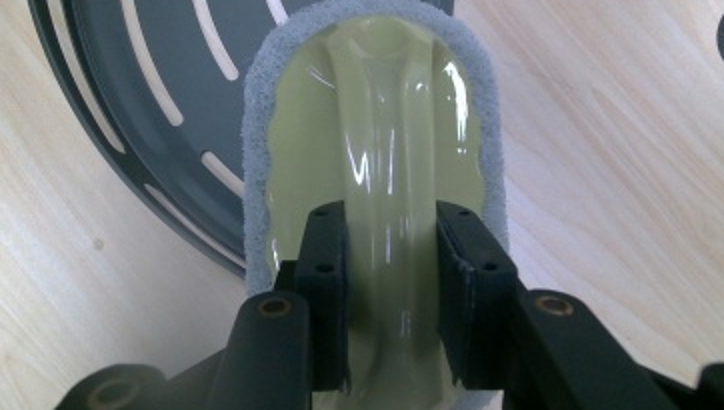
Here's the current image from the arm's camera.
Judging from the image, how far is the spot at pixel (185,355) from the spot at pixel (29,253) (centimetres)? approx 10.6 centimetres
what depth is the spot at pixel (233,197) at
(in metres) Estimated at 0.243 metres.
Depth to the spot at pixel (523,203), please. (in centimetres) It's roughly 24.8 centimetres from the lens.
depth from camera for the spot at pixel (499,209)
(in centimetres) The spot at pixel (499,209) sits about 13.0 centimetres away.
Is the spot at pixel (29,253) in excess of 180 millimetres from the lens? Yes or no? Yes.
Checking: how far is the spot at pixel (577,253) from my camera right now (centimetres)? Depth: 24.8 centimetres.
